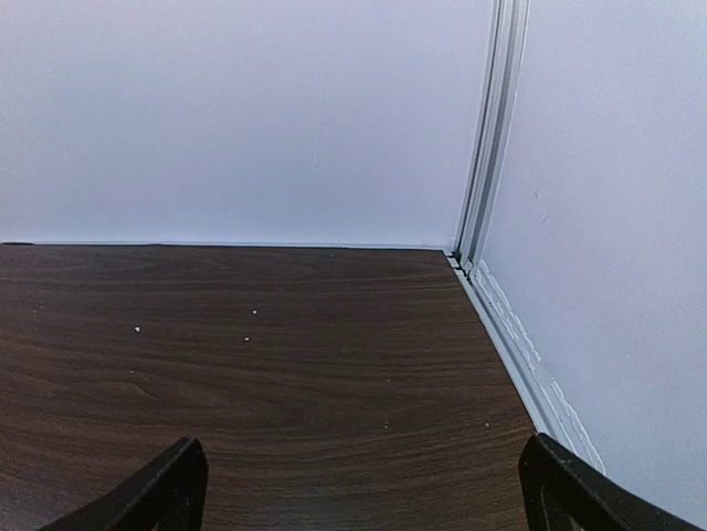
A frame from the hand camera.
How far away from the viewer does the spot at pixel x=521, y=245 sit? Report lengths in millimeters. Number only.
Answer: 386
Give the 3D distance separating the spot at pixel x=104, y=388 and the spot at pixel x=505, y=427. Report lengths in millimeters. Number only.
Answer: 309
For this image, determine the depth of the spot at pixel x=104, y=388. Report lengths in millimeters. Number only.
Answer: 235
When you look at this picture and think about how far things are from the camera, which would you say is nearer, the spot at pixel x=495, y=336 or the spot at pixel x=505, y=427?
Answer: spot at pixel x=505, y=427
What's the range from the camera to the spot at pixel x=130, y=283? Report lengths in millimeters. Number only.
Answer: 357
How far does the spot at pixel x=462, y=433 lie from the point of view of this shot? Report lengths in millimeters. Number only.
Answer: 242
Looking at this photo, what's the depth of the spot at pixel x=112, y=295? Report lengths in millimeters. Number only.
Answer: 333
